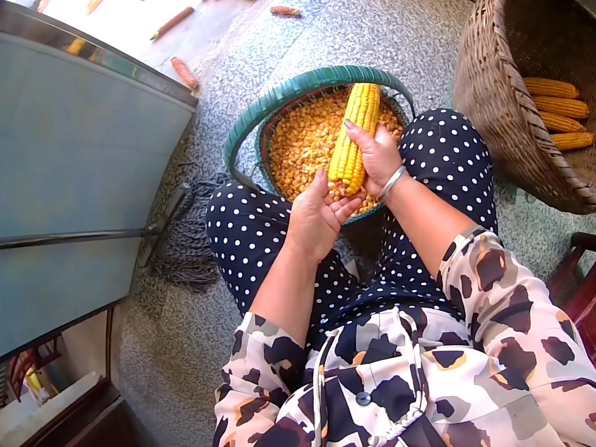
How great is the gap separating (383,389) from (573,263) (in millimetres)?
887

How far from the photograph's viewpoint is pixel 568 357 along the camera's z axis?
10.5 centimetres

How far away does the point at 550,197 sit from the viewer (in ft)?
0.989

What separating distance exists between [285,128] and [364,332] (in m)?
0.426

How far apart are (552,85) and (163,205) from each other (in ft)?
4.203

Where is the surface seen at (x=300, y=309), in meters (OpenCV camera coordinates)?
(0.001, 0.107, 0.326)

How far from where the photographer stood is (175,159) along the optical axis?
2.677ft

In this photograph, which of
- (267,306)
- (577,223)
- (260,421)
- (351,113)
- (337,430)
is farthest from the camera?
(577,223)

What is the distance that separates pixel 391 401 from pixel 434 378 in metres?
0.037

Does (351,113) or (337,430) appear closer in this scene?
(337,430)

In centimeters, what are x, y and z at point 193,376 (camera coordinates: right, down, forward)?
(-43.6, 58.1, 88.0)

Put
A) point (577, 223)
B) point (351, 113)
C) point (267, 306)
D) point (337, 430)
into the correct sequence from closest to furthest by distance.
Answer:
point (337, 430) → point (267, 306) → point (351, 113) → point (577, 223)

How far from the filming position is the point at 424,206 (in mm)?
287

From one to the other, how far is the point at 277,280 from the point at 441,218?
210 millimetres

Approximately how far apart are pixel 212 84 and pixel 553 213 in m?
1.195

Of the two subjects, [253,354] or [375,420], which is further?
[253,354]

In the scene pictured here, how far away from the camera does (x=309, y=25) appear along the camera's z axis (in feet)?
2.254

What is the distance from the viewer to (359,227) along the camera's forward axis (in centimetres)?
72.3

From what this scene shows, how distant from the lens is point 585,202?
0.246 m

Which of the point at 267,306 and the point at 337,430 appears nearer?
the point at 337,430

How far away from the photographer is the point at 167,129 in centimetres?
70.9

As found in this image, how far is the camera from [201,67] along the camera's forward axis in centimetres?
78.3

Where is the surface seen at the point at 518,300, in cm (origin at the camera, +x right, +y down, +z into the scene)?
(20.9, 7.5, 18.7)
